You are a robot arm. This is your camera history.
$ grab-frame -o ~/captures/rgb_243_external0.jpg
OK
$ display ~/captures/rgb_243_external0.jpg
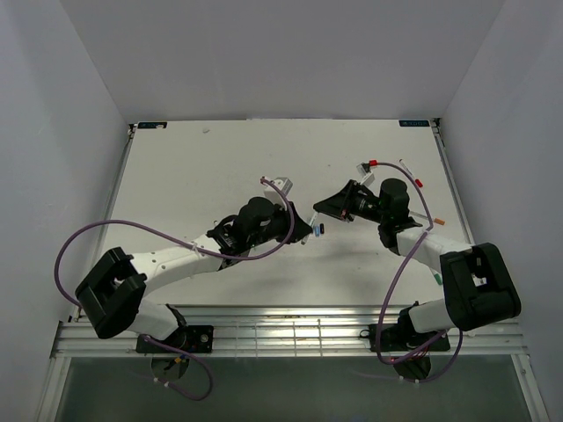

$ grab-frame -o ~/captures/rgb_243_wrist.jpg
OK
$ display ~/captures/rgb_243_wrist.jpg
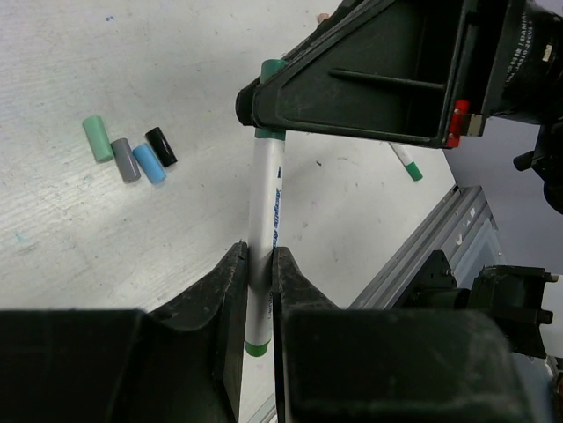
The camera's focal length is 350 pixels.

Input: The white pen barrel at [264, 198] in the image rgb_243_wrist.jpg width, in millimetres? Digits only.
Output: 12
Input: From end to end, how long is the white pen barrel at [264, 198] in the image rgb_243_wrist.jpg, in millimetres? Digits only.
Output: 94
